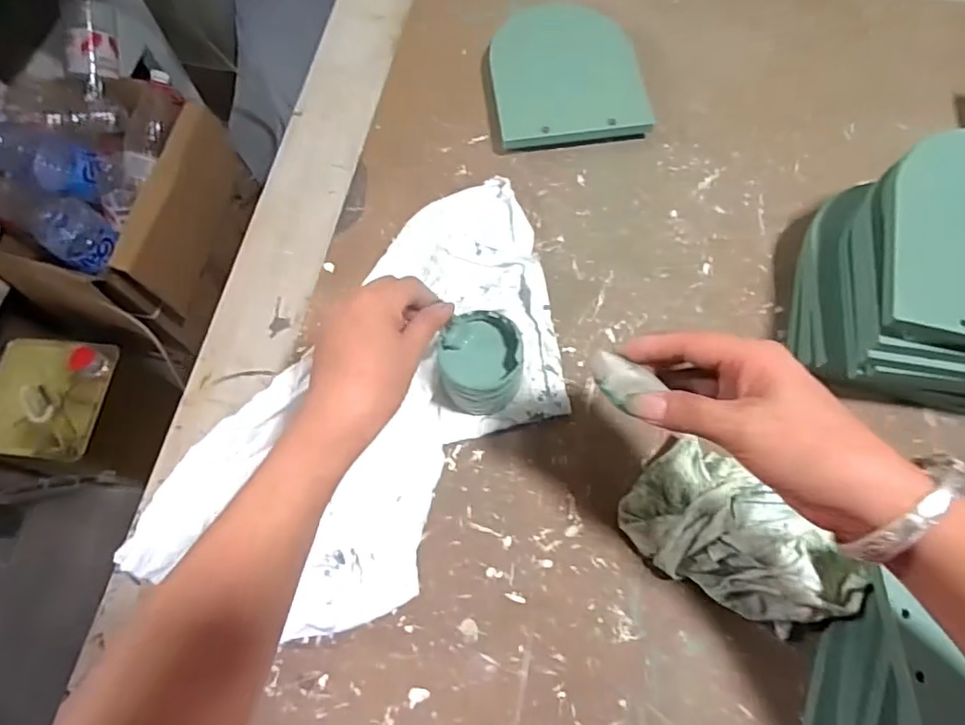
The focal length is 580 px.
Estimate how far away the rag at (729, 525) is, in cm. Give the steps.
Opposite edges: (647, 459), (850, 616)
Physical span ≈ 18.0 cm
Apparent span = √((850 - 647)² + (616 - 459)²) = 257 px
Depth = focal length × physical span / apparent span = 580 × 18.0 / 257 = 40.6 cm
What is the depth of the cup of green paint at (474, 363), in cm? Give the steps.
Opposite edges: (479, 310), (479, 416)
Physical span ≈ 8.3 cm
Apparent span = 416 - 310 = 106 px
Depth = focal length × physical span / apparent span = 580 × 8.3 / 106 = 45.4 cm
